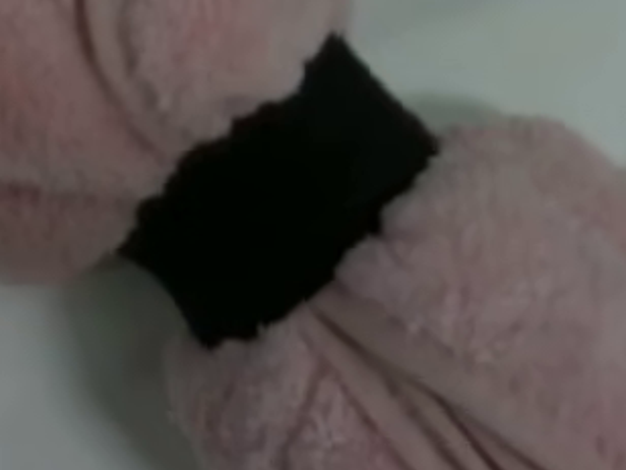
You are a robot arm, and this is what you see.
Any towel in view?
yes
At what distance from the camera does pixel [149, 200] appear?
approximately 0.184m
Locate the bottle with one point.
I don't see a bottle.
